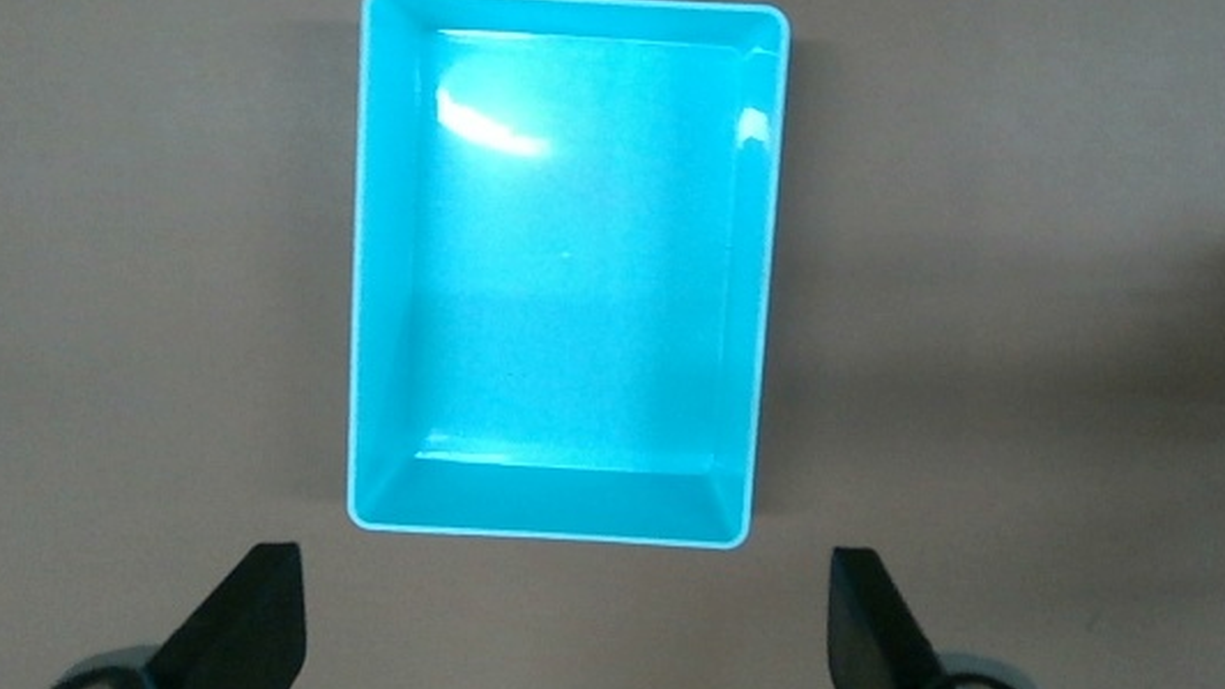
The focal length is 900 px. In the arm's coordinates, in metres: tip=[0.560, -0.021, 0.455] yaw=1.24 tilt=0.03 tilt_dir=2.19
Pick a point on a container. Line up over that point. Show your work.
Container: pixel (572, 1)
Going straight down, the gripper lands at: (598, 307)
Offset right in the picture ≈ -0.011 m
Offset up in the picture ≈ 0.185 m
Picture right, in the arm's axes = (cos(yaw), sin(yaw)) = (cos(1.24), sin(1.24)) = (0.325, 0.946)
Picture up, in the arm's axes = (-sin(yaw), cos(yaw)) = (-0.946, 0.325)
Move = offset right × picture right + offset up × picture up = -0.011 × (0.325, 0.946) + 0.185 × (-0.946, 0.325) = (-0.179, 0.050) m
New position = tip + move = (0.560, -0.021) + (-0.179, 0.050) = (0.381, 0.029) m
Distance to move = √((-0.179)² + 0.050²) = 0.186 m
Lined up to begin with (within 0.02 m)? 0.186 ≥ 0.02, so no
